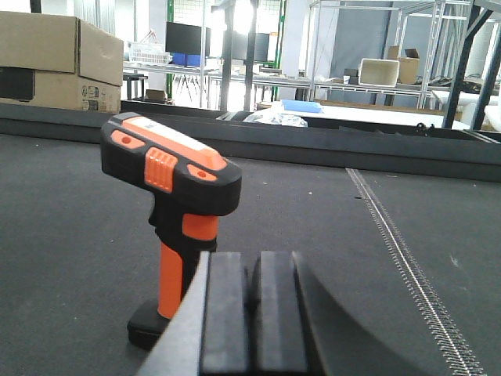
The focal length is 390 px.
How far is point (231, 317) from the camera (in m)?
0.09
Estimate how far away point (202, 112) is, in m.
1.85
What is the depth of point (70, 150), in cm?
89.3
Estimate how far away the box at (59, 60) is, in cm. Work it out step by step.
Real span ≈ 21.7 cm
Endpoints: (56, 107), (63, 15)
Apparent span = √((63 − 56)² + (107 − 15)²) = 92 px
Depth = focal length × real span ÷ apparent span = 390 × 21.7 ÷ 92 = 92.0 cm
